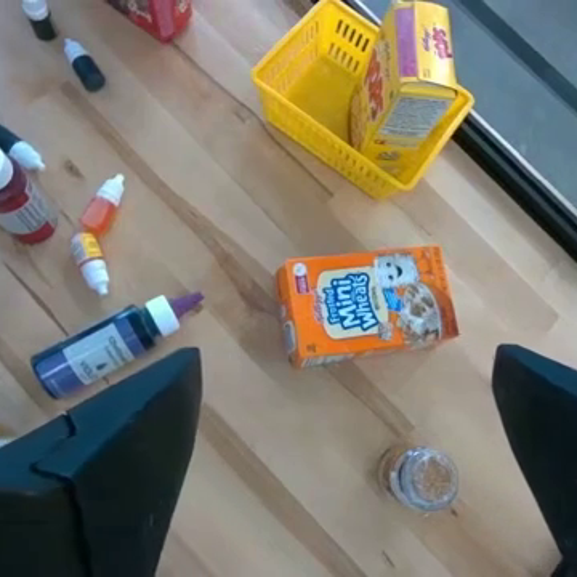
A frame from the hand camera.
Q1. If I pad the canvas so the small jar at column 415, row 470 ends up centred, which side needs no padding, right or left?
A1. Left

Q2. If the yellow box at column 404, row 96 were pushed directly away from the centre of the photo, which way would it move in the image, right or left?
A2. Right

